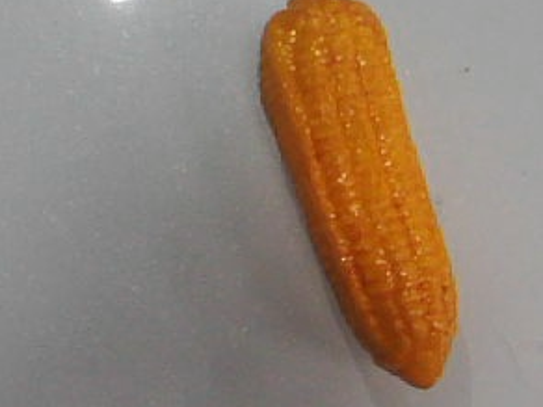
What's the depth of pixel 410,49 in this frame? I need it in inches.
Pixel 410,49 sits about 13.7 in away.

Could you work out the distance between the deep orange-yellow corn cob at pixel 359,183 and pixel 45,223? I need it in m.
Roughly 0.118 m in a straight line.

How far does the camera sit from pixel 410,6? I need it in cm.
That's 35.5 cm.

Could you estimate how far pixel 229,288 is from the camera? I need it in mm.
About 322 mm from the camera.

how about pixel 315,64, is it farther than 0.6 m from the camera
No

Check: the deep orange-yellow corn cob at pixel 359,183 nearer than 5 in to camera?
No

